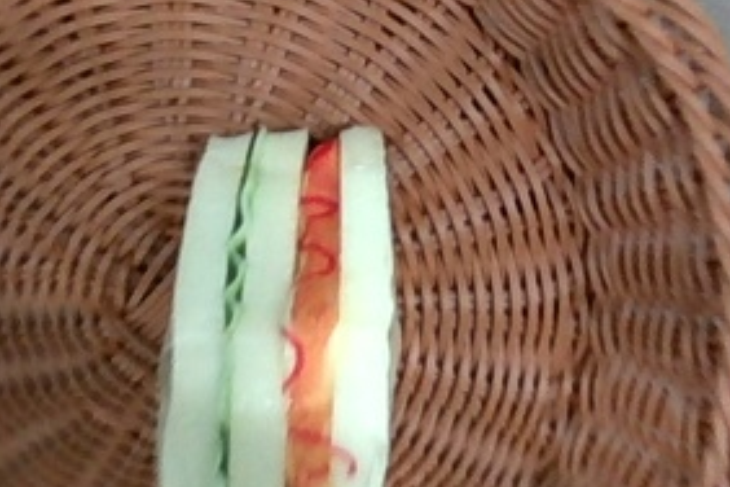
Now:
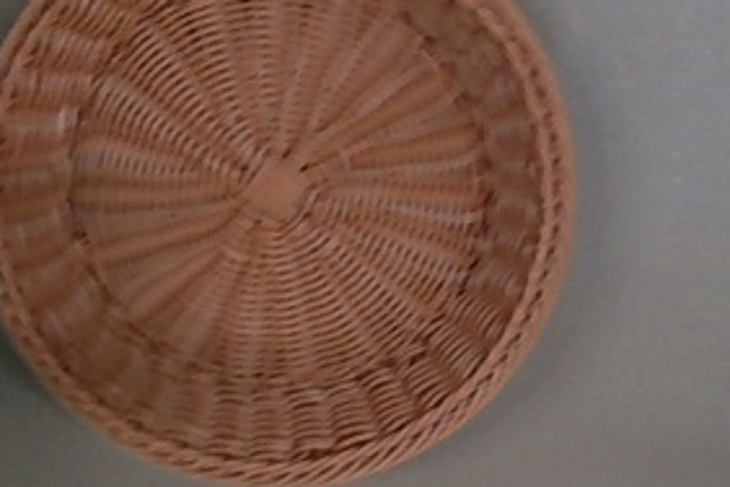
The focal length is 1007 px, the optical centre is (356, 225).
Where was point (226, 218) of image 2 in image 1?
[100, 354]
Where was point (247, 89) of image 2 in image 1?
[160, 120]
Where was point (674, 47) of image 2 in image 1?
out of view
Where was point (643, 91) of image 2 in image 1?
out of view
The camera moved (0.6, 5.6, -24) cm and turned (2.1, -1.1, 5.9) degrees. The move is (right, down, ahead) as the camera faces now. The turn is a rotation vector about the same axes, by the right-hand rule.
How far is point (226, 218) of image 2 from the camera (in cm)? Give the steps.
In image 1: (100, 354)
Lens distortion: small
With the camera's turn undone = (100, 354) rotated by (-2.1, 1.1, -5.9) degrees = (136, 416)
Disparity in y = 416 - 218 = 198 px
Pixels from centre = 416 - 225 = 191 px
Depth = (focal length * move down - pixels from centre * move ahead) / disparity = (1007 * 5.6 - 191 * (-24)) / 198 = (5639.2 - (-4584)) / 198 = 10223.2 / 198 = 51.6 cm
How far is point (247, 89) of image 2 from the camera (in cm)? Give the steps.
In image 1: (160, 120)
Lens distortion: small
With the camera's turn undone = (160, 120) rotated by (-2.1, 1.1, -5.9) degrees = (173, 177)
Disparity in y = 177 - 89 = 88 px
Pixels from centre = 177 - 225 = -48 px
Depth = (focal length * move down - pixels from centre * move ahead) / disparity = (1007 * 5.6 - (-48) * (-24)) / 88 = (5639.2 - 1152) / 88 = 4487.2 / 88 = 51.0 cm
